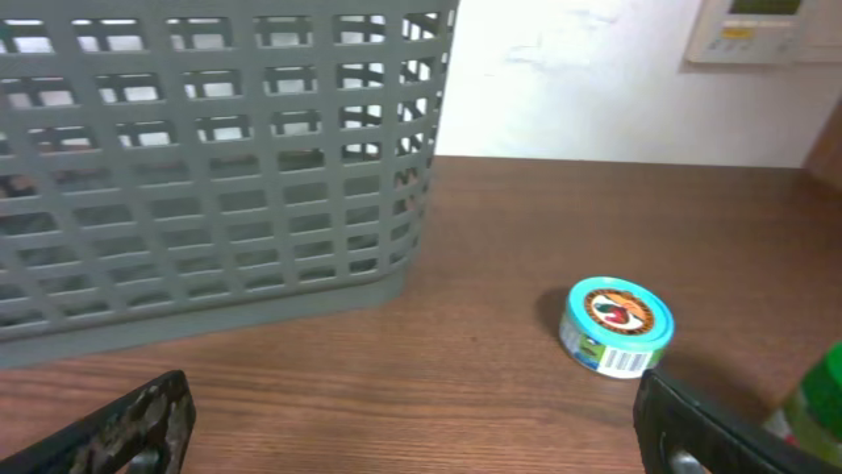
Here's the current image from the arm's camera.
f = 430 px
Q: If this photo were rotated 90 degrees counterclockwise, would the small jar at pixel <619, 327> be above or below the green-lidded jar at pixel <805, 421>?
A: Below
Q: Splitting the image with a vertical line between the small jar at pixel <619, 327> and the green-lidded jar at pixel <805, 421>, is the small jar at pixel <619, 327> in the right or left part?
A: Left
Q: If the basket at pixel <234, 111> were slid straight up to the top edge of the photo, would it still be in the right half?
A: No
